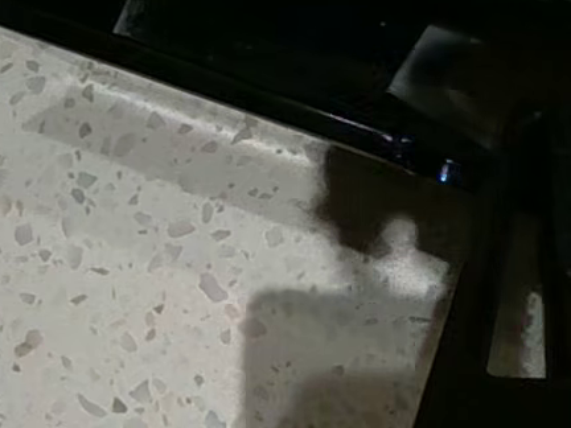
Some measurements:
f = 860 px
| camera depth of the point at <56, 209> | 7.9 in |
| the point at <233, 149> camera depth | 7.5 in |
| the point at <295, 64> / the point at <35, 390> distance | 3.4 in |
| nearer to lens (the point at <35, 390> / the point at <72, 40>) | the point at <72, 40> |
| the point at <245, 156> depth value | 7.4 in |
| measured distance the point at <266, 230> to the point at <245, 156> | 0.7 in |
